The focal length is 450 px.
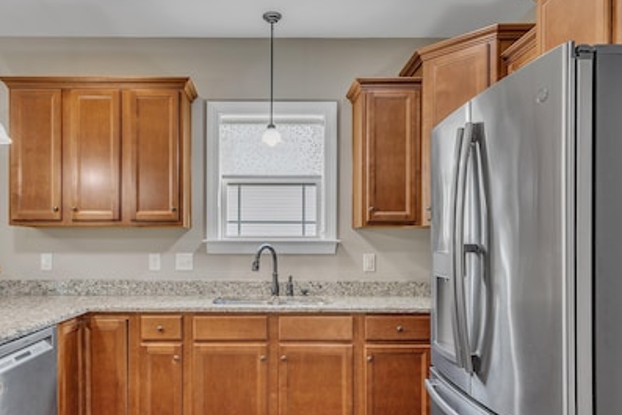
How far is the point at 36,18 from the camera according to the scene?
9.48ft

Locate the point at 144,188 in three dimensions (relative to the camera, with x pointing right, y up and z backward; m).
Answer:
(-1.10, 0.12, -2.86)

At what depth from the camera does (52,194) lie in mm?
2771

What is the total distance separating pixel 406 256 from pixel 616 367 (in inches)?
83.6

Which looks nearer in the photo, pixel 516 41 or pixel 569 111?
pixel 569 111

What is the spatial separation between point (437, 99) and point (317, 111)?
860 mm

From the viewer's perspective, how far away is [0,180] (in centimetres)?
304

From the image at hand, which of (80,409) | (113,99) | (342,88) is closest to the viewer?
(80,409)

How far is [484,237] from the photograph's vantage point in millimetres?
1518

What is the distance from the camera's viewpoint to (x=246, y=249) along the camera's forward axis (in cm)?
322

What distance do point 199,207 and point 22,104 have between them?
52.4 inches

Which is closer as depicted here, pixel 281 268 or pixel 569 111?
pixel 569 111

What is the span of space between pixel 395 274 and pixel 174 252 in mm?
1624

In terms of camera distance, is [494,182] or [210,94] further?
[210,94]

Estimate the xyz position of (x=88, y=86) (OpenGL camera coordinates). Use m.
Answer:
(-1.46, 0.78, -2.83)

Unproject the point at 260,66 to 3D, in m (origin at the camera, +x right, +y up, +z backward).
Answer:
(-0.39, 1.02, -3.33)

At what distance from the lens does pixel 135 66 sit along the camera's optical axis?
324cm

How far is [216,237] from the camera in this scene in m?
3.21

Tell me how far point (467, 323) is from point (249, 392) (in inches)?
58.6

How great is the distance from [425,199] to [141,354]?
201cm

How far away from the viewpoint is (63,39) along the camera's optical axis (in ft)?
10.5

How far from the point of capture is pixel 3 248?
3.00 m

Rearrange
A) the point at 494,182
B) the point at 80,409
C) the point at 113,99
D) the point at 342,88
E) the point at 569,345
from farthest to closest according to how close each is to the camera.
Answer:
the point at 342,88
the point at 113,99
the point at 80,409
the point at 494,182
the point at 569,345
